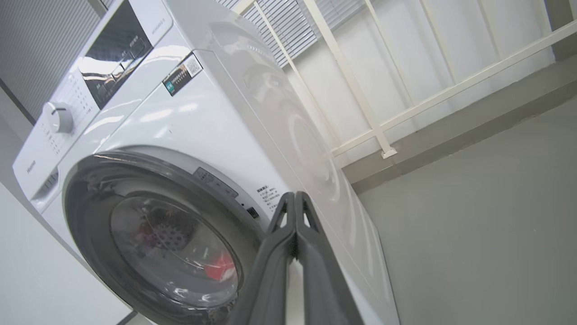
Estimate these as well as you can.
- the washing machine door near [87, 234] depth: 0.44 m
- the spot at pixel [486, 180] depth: 0.73 m
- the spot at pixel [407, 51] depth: 1.04 m
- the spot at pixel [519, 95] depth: 0.91 m
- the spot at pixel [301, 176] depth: 0.40 m
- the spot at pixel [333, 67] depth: 1.18 m
